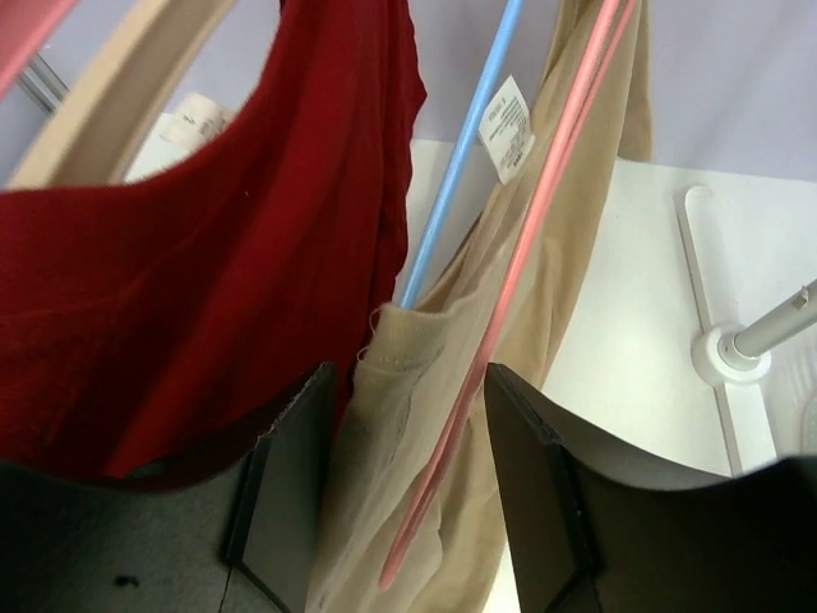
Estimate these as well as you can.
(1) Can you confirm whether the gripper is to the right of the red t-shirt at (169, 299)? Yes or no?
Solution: yes
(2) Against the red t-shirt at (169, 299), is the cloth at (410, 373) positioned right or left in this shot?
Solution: right
